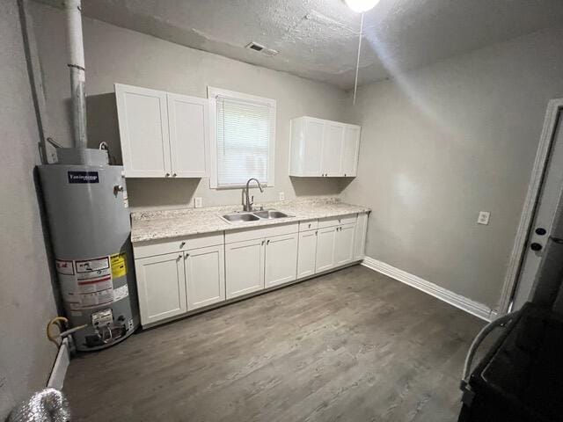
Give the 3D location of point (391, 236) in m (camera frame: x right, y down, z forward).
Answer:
(1.57, 0.37, 3.20)

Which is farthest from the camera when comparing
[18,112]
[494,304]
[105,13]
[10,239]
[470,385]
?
[494,304]

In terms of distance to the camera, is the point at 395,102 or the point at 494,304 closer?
the point at 494,304

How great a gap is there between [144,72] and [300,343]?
2.94 meters

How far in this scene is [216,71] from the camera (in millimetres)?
2566

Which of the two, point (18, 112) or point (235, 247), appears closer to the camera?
point (18, 112)

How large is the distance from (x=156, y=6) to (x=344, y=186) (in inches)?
126

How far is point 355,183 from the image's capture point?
367cm

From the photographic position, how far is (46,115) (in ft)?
6.07

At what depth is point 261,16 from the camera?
6.02 feet

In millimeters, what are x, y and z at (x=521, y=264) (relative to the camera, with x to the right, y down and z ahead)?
(2278, 506, 2143)

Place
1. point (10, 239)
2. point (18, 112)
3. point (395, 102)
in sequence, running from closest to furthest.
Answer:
point (10, 239) → point (18, 112) → point (395, 102)

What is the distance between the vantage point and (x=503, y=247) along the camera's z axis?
223 cm

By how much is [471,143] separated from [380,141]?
3.59 ft

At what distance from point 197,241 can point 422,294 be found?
2718 mm

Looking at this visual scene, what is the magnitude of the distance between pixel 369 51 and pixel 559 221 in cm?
215

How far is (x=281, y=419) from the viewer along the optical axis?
1.37 meters

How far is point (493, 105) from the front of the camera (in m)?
2.20

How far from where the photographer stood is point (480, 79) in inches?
89.2

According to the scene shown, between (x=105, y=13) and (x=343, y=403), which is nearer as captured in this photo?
(x=343, y=403)

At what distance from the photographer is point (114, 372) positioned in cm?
164

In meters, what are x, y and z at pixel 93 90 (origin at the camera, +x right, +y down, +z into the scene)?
(-1.69, -1.09, 2.03)

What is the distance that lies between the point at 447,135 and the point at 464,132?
6.4 inches
